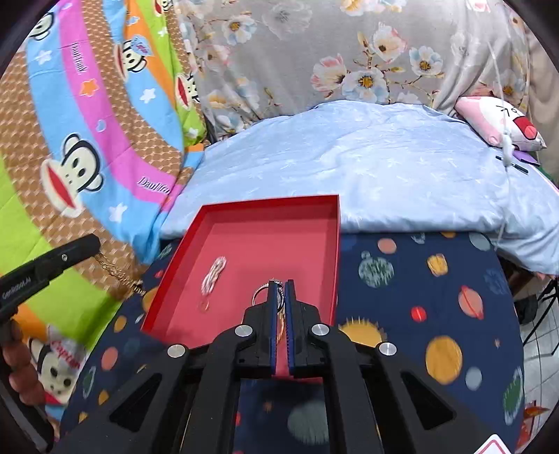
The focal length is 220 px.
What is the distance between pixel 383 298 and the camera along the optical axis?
245mm

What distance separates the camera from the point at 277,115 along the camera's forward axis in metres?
0.99

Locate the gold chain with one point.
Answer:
(119, 274)

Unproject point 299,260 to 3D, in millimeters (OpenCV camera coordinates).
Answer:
(26, 36, 302)

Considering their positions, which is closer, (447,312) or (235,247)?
(447,312)

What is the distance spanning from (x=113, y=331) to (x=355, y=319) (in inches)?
16.46

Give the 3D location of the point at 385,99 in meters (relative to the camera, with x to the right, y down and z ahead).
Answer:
(0.498, -0.643, 0.789)

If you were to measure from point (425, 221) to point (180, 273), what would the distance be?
401 millimetres

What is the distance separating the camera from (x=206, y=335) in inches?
10.18

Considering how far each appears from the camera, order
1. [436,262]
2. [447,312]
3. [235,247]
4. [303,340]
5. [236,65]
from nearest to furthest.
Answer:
[303,340] → [447,312] → [436,262] → [235,247] → [236,65]

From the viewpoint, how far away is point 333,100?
0.88 meters

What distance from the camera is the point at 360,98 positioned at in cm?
82.7

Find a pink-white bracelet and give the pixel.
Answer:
(214,274)

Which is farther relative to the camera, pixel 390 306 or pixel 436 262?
pixel 436 262

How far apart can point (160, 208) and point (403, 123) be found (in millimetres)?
891

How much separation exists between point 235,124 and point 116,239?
0.90m

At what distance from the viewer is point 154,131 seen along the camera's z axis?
0.59 m

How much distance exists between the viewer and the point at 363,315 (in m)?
0.23

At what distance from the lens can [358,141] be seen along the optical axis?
59.2cm
